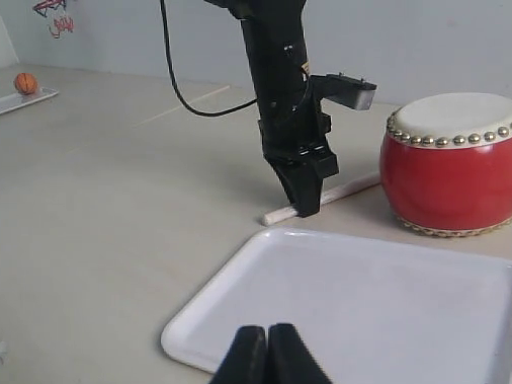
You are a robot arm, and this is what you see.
[INFO] the drum sideways distance from gripper: 7 in to the right
[INFO] remaining TCP advance to the drum: 13 in
[INFO] sideways offset of the tray at pixel (418, 331) from fingertips: 5 in to the right
